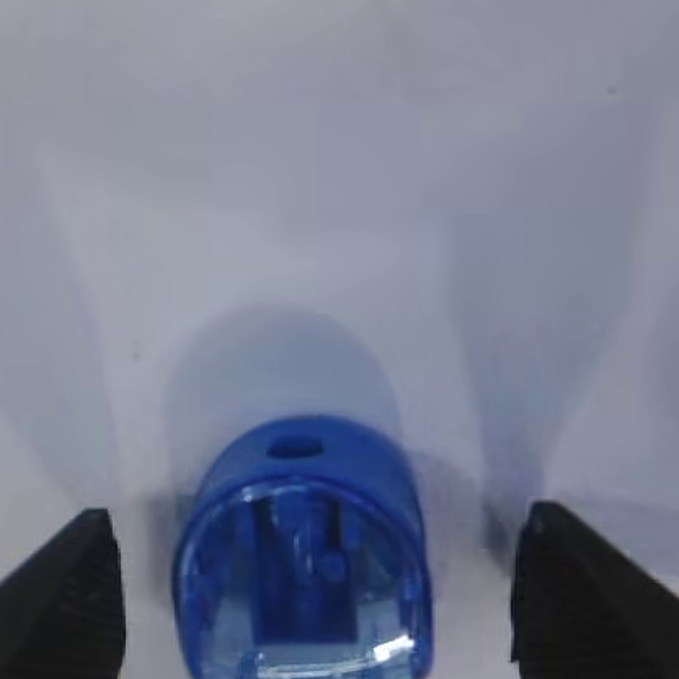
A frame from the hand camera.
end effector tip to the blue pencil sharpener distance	0.4 in
